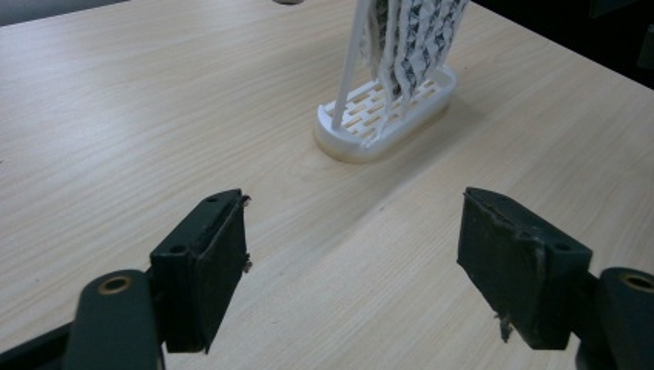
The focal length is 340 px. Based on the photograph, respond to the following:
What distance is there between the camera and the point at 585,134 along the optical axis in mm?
345

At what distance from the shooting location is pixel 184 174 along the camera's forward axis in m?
0.256

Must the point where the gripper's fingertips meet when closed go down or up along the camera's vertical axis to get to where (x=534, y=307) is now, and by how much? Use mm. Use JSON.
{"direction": "down", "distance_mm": 17}

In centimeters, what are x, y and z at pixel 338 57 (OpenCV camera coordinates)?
(1.3, -14.5, 38.0)

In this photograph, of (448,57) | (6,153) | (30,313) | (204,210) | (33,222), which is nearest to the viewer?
(204,210)

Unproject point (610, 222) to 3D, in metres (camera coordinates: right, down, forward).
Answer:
(0.235, 0.031, 0.276)

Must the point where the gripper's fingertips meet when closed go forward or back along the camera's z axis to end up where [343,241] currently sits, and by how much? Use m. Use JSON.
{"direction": "forward", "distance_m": 0.123}

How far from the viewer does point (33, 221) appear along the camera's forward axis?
0.220 m

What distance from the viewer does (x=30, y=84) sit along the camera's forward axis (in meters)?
0.300

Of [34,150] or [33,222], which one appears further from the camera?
[34,150]

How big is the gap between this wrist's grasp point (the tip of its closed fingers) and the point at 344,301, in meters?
0.117

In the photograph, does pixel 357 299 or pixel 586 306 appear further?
pixel 357 299

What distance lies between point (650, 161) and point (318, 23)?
390mm

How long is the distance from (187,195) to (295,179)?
8.1cm

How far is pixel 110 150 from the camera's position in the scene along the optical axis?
0.863 ft

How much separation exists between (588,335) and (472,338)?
0.539 ft

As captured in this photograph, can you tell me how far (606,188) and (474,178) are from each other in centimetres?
12.6

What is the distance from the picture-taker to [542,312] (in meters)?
0.067

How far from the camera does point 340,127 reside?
0.270m

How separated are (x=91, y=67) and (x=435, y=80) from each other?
344 mm

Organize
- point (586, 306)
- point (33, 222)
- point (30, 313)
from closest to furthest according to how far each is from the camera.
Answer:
point (586, 306) → point (30, 313) → point (33, 222)

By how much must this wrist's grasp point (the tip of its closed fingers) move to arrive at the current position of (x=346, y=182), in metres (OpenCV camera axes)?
(0.006, -0.010, 0.157)

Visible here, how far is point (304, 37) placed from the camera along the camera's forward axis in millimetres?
401

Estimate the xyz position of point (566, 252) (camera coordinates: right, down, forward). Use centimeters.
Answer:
(4.6, 1.3, 6.3)

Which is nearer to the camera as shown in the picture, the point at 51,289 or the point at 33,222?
the point at 51,289

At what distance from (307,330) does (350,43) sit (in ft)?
0.580

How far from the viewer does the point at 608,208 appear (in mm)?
285
